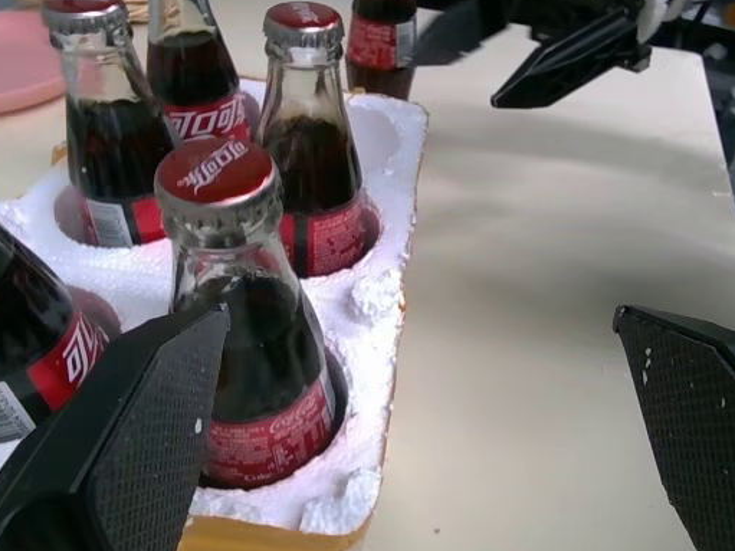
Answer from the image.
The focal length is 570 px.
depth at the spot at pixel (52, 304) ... 0.18 meters
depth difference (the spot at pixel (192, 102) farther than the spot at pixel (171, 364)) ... 0.21 meters
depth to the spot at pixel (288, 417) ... 0.16 meters
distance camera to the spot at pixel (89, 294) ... 0.21 meters
